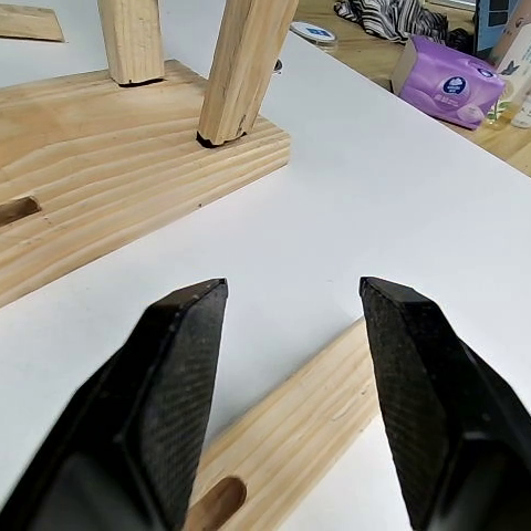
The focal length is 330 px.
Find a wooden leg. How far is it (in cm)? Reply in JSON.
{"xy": [254, 24], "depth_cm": 17.9}
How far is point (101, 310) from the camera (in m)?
0.165
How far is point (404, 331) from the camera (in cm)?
6.8
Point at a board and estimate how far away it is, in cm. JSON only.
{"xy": [267, 461], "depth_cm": 12.8}
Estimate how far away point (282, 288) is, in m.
0.201
